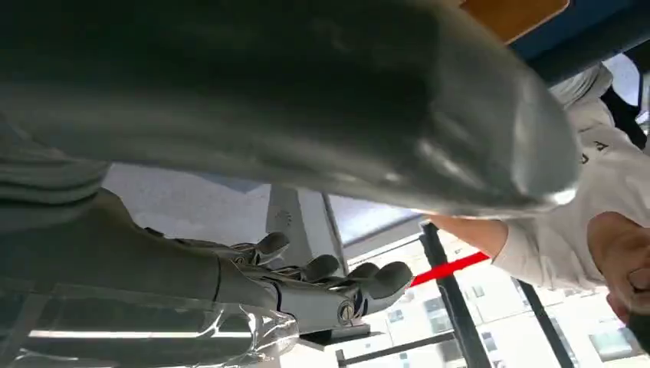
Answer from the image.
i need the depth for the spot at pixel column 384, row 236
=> 355.8 cm
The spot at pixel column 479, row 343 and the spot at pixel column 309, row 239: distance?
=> 247.2 cm
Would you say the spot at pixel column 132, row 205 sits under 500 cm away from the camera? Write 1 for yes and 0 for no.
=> 1
